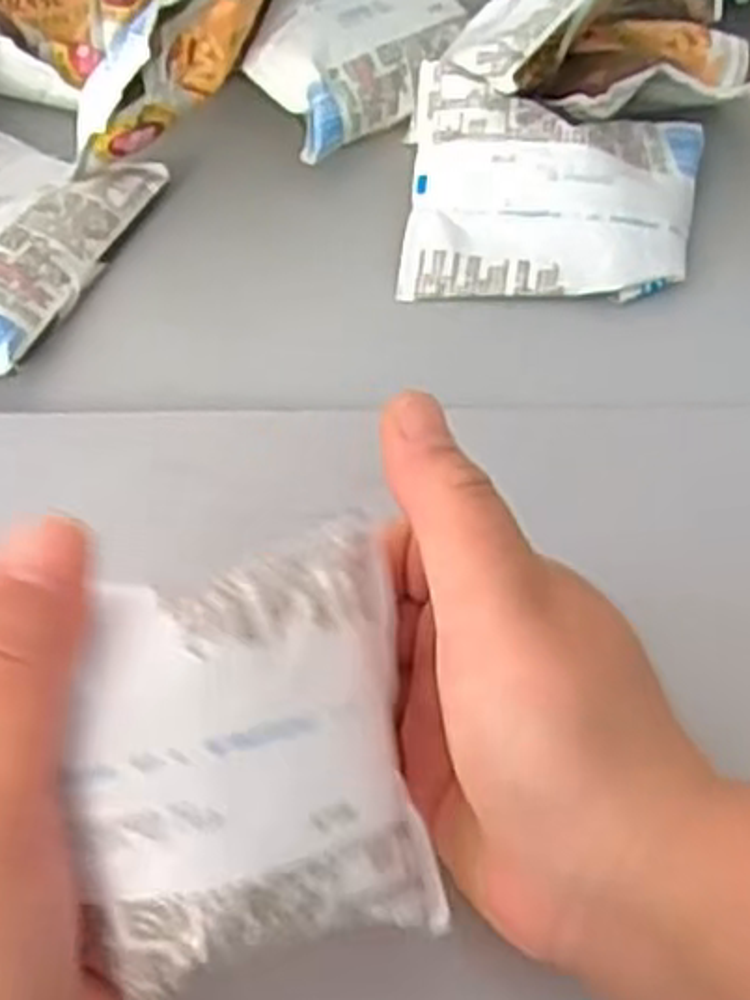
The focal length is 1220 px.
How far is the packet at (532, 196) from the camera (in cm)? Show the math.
Edge pixels: (411, 180), (696, 180)
Actual span ~ 11.5 cm
Span in the image = 696 - 411 = 285 px
Distance from the camera = focal length * actual span / span in the image = 1220 * 11.5 / 285 = 49.2 cm
